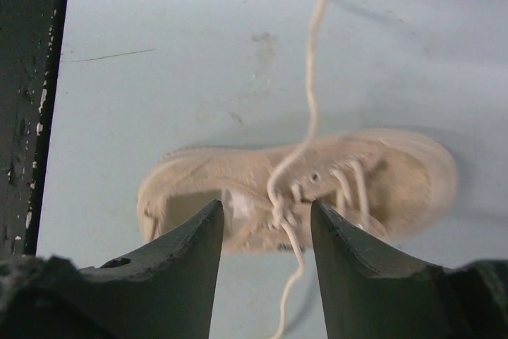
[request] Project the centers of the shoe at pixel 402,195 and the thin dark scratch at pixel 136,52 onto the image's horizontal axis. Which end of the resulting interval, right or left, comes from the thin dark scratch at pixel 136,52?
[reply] left
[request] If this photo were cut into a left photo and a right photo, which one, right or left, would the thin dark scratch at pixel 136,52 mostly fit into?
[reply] left
